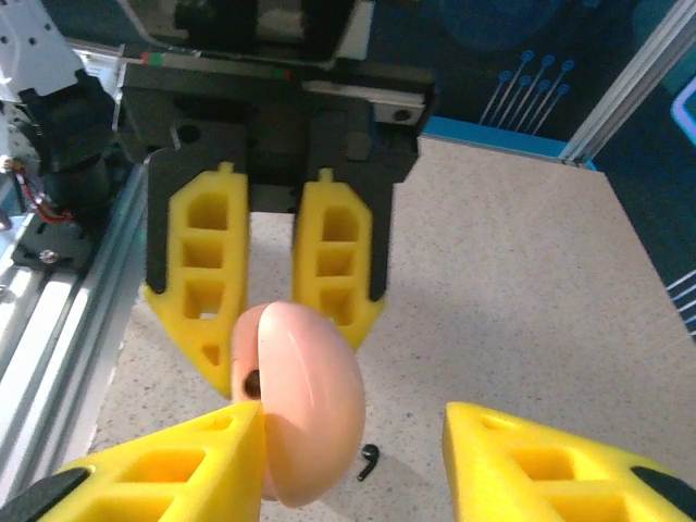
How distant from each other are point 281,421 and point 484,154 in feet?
2.324

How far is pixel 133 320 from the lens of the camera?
0.413 metres

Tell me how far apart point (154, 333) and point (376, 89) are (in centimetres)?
36.0

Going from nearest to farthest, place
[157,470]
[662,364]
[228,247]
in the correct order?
[157,470]
[228,247]
[662,364]

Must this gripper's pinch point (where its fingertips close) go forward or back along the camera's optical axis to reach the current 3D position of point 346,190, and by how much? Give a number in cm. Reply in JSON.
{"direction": "forward", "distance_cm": 2.8}

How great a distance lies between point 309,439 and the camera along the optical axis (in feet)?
0.279

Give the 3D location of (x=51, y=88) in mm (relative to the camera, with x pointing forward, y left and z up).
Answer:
(350, 248, 147)

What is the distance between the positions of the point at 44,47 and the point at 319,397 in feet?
1.305

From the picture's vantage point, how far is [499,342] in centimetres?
49.9

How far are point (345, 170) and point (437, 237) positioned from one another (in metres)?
0.471

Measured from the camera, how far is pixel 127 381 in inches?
14.93

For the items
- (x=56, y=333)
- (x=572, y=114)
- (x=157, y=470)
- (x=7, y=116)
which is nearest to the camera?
(x=157, y=470)

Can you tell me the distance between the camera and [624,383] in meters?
0.504

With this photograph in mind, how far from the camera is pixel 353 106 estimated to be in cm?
12.4

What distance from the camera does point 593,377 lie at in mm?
498

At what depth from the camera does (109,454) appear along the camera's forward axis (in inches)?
2.66

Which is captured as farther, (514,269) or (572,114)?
(572,114)

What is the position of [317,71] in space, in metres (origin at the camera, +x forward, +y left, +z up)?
(0.126, 0.010, 0.058)

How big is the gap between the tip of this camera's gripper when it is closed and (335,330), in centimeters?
2.1

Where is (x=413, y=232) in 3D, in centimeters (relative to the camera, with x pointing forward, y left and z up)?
(57.2, -8.6, 4.5)

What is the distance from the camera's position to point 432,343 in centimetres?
47.7

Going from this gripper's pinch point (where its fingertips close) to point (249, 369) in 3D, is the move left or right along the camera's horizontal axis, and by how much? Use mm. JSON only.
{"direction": "left", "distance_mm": 26}

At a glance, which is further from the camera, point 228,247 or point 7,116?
point 7,116

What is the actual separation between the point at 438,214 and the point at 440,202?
0.026 meters

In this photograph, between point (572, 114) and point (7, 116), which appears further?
point (572, 114)

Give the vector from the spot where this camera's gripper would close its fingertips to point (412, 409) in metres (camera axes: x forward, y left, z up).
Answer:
(0.333, -0.062, -0.110)

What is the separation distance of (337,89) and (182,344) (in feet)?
0.283
